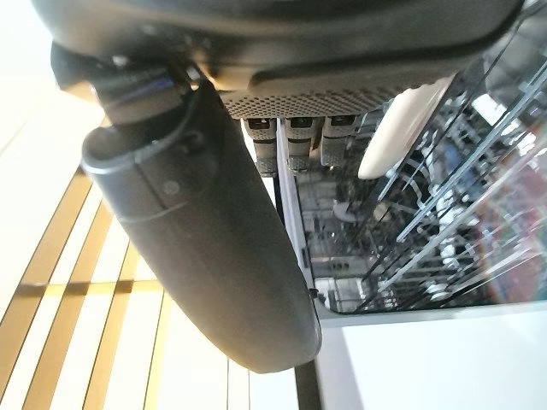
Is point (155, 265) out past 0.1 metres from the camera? No.
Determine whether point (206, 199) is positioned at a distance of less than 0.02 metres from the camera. No.
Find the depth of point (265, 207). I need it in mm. 66 millimetres.
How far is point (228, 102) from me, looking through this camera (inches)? 2.7 inches.
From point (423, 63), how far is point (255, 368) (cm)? 9.5 centimetres.
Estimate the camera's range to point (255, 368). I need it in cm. 8.6 centimetres.
